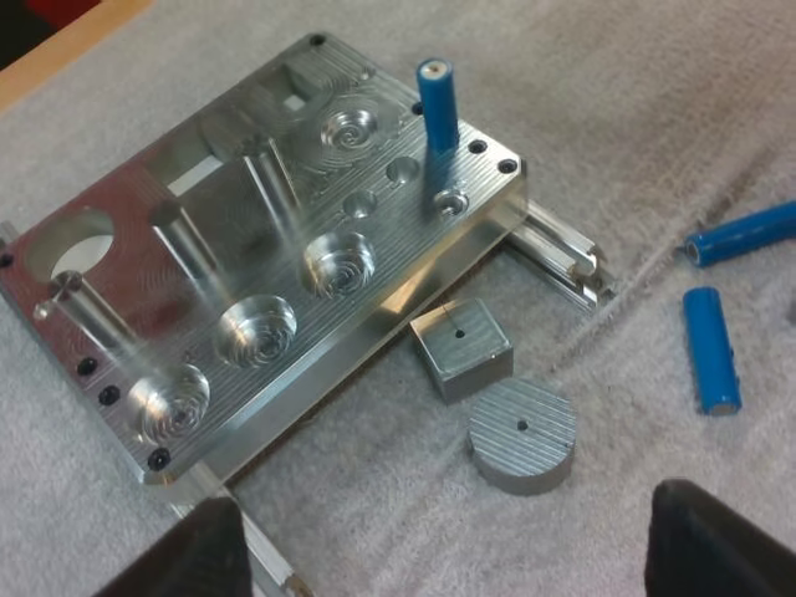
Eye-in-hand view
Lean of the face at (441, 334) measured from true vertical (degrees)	88°
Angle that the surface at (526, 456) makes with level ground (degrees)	2°
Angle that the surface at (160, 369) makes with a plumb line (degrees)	86°
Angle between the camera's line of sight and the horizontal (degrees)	56°
